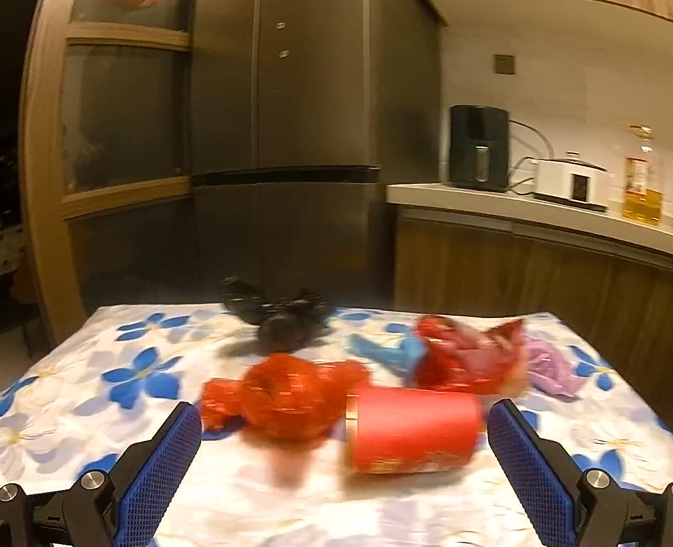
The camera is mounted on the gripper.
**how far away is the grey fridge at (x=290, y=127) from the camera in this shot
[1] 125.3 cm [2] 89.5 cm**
2

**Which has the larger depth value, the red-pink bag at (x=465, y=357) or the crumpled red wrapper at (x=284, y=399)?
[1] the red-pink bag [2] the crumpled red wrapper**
1

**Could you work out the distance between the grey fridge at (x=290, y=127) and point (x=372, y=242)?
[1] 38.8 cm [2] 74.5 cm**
1

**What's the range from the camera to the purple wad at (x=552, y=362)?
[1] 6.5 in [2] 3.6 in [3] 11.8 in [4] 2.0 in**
3

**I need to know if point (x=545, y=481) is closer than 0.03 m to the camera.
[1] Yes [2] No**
2

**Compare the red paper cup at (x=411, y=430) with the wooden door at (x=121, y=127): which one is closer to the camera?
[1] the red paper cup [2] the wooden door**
1

